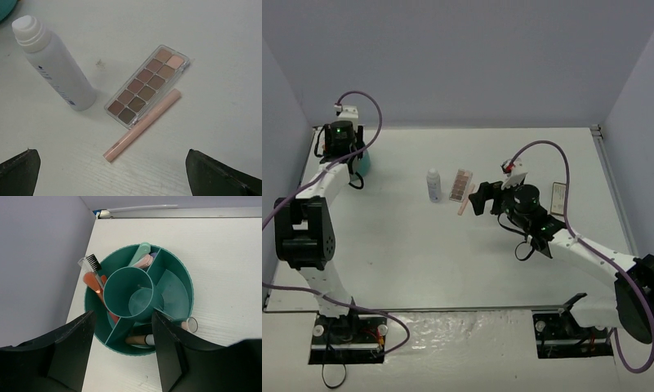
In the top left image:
Is the separation between the bottle at (x=57, y=65) and the tool tip below 40 cm?
[A] Yes [B] No
-> [A] Yes
